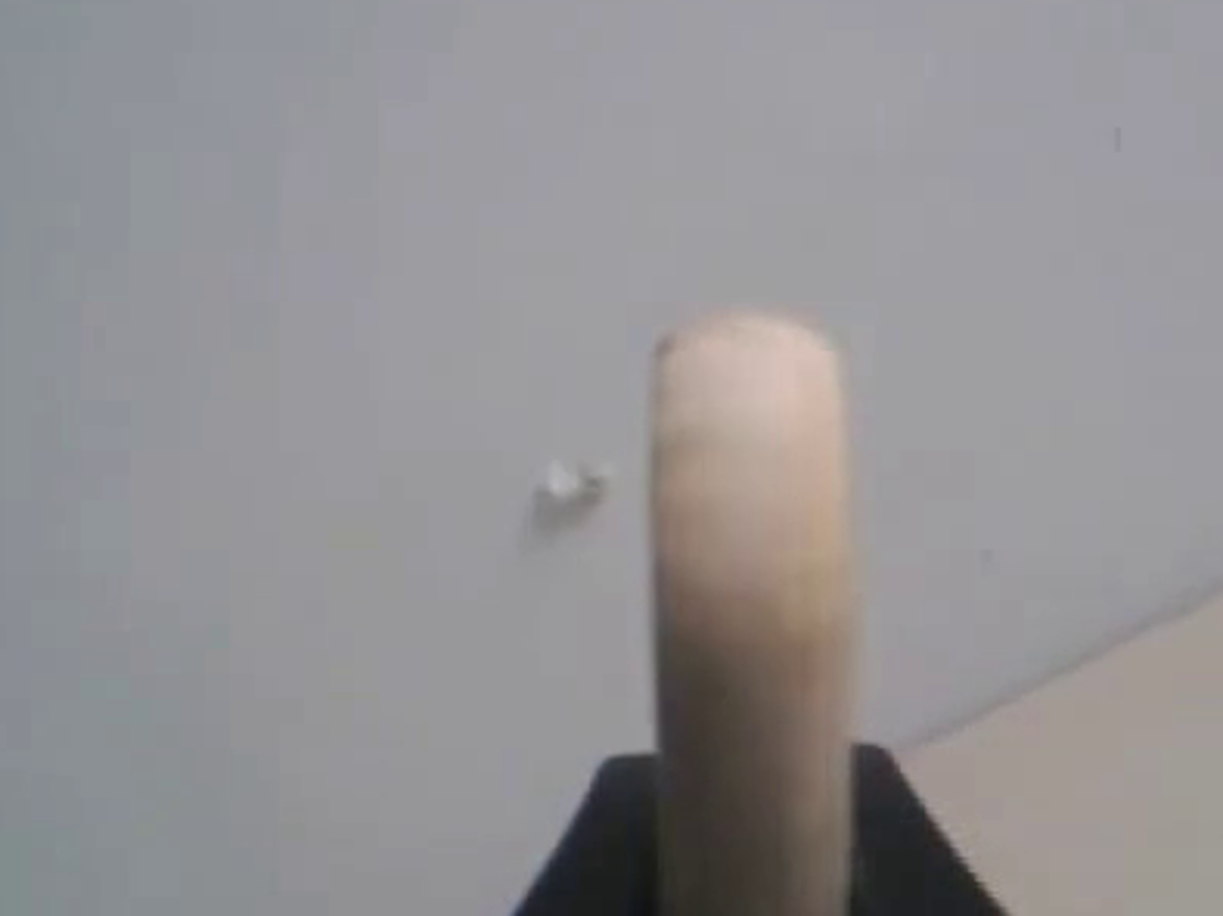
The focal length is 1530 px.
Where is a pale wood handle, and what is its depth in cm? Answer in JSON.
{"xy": [749, 454], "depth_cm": 8.0}
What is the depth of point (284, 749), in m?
0.472
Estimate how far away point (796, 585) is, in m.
0.080
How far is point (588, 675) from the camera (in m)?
0.451
